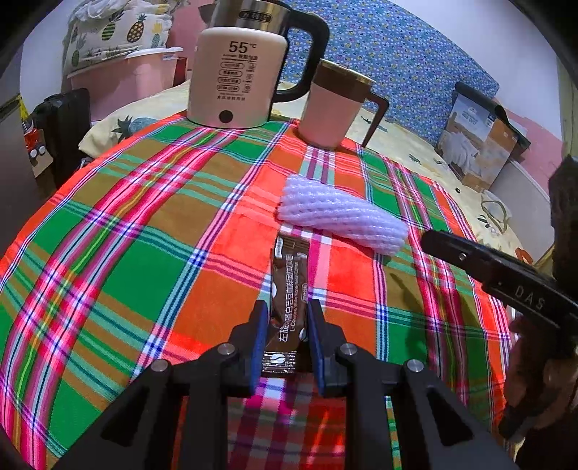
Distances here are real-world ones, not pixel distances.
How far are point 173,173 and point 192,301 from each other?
13.2 cm

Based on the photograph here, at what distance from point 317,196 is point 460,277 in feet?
0.67

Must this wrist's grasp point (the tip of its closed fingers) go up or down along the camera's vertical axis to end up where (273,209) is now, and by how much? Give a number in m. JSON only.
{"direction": "up", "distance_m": 0.069}

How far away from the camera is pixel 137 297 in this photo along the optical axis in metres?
0.11

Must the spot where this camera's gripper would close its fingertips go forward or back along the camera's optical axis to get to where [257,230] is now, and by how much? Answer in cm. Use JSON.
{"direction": "forward", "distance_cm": 3.7}

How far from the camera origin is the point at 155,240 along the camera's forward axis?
0.442 ft

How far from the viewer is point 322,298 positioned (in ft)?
0.47

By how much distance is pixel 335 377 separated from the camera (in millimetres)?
67

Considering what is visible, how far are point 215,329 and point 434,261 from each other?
0.23 m

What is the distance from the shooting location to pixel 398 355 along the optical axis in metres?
0.13

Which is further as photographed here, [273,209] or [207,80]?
[207,80]

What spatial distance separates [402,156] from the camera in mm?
736

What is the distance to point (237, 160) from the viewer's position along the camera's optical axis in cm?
22.5

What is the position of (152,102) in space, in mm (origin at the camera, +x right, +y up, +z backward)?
(-409, 454, -483)

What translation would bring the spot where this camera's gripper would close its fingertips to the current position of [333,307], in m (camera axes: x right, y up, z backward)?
(0.032, -0.003, -0.012)

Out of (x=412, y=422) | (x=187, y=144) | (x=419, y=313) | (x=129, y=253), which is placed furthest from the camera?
(x=187, y=144)

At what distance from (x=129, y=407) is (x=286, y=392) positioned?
0.08 metres

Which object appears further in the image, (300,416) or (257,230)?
(257,230)

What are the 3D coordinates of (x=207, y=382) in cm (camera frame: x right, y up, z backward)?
(-2.6, -4.4, -6.1)

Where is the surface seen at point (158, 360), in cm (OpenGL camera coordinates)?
(-4.8, -4.2, -6.7)

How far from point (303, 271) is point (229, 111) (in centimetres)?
26.1

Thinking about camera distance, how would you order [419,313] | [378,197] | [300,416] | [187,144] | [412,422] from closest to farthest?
[412,422]
[300,416]
[419,313]
[187,144]
[378,197]

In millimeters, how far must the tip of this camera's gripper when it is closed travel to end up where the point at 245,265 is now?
39

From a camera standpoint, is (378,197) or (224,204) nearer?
(224,204)

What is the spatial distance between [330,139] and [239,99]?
14.8cm

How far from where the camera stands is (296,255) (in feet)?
0.48

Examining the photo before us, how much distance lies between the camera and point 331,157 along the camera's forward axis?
0.30 meters
